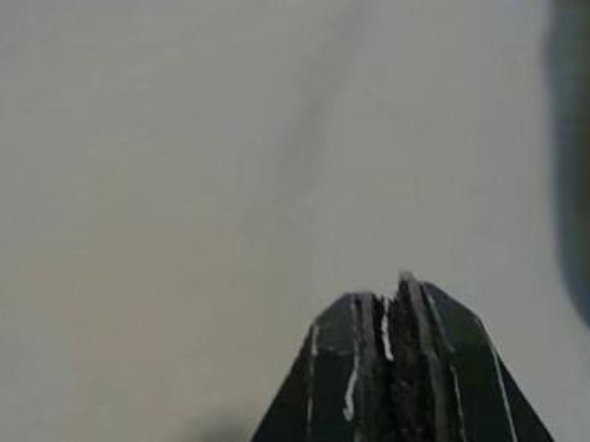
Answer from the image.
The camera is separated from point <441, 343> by 0.085 m.
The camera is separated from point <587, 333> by 0.241 m.
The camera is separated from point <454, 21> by 0.339 m.
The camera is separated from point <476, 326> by 0.087 m.
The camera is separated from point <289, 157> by 0.288 m.
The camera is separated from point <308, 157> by 0.288 m.
